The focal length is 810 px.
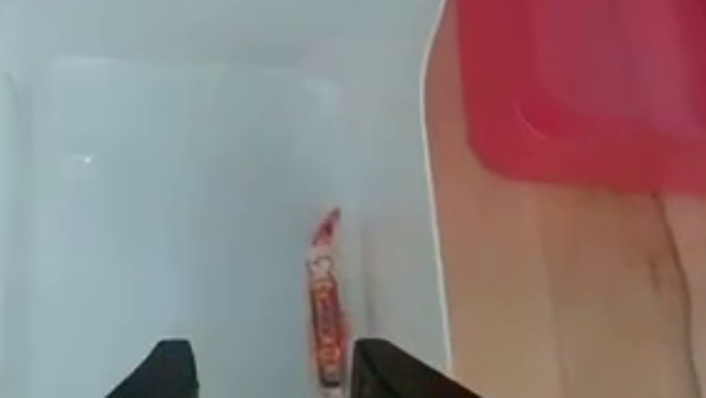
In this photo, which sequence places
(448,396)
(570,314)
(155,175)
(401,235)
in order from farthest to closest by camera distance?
(570,314) → (155,175) → (401,235) → (448,396)

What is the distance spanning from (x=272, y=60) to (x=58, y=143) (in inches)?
3.30

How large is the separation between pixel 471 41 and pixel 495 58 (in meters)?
0.029

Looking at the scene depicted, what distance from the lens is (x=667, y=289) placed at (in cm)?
32.7

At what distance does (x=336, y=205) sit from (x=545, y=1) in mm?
138

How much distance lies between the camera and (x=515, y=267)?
0.312m

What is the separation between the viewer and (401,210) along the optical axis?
262mm

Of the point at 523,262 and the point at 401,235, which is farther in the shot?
the point at 523,262

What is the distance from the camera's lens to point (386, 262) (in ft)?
0.873

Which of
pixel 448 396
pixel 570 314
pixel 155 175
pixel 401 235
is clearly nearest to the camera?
pixel 448 396

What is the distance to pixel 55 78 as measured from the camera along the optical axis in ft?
0.921

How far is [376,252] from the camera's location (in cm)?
27.2

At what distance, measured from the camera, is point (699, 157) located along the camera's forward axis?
0.302 m

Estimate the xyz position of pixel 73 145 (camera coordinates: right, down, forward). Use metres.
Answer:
(-0.098, -0.019, 0.275)

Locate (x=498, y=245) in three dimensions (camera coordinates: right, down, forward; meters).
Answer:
(0.053, 0.018, 0.313)

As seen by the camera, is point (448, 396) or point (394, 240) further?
point (394, 240)

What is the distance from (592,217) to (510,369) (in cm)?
7.2

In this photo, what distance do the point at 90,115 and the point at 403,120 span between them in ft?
0.360

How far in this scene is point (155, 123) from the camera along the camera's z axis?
0.940 ft

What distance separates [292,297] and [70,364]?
0.078 m

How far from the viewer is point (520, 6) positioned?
0.952 feet

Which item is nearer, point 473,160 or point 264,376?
point 264,376

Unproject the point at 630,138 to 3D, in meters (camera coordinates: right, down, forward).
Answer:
(0.089, -0.019, 0.283)
